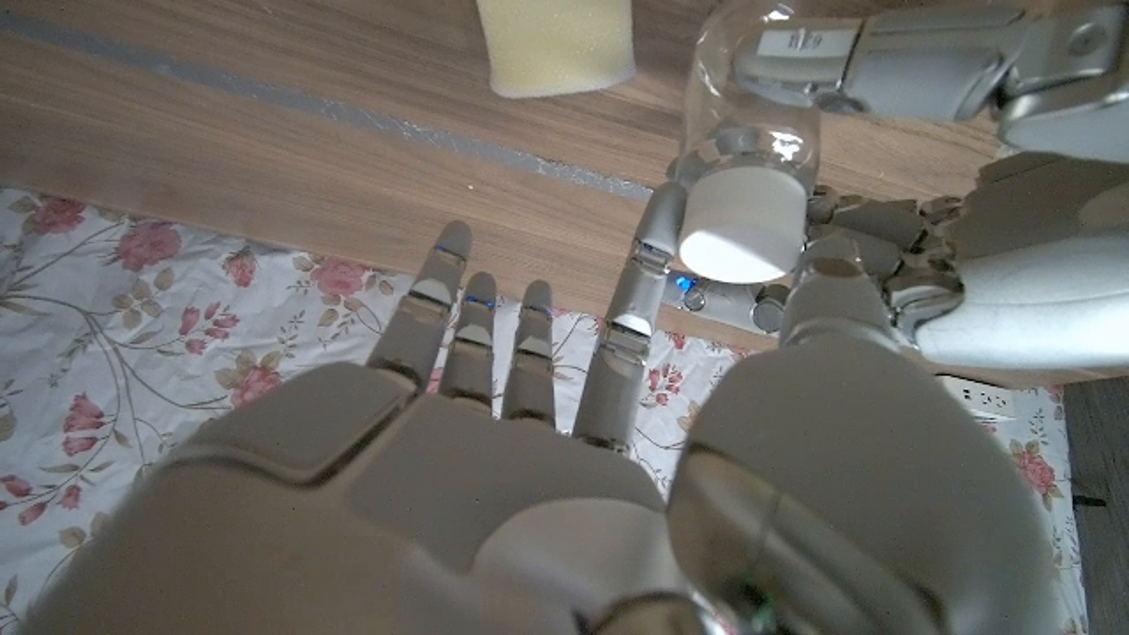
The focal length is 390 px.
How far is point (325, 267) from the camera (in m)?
0.509
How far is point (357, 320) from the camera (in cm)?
50.6
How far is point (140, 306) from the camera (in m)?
0.447
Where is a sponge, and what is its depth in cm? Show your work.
Position in the image: (558, 41)
Edge pixels: (489, 49), (632, 49)
Span in the image = 632 - 489 = 143 px
Physical span ≈ 7.1 cm
Depth = focal length · physical span / span in the image = 390 · 7.1 / 143 = 19.4 cm
